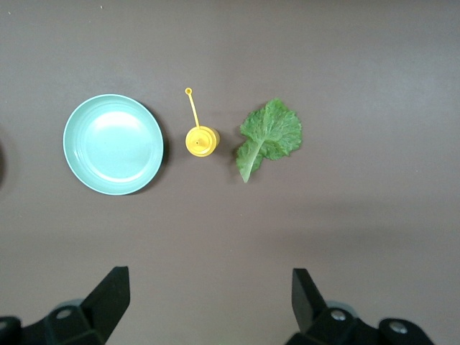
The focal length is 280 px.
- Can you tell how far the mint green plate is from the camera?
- approx. 563 millimetres
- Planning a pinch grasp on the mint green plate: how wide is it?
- approx. 196 millimetres
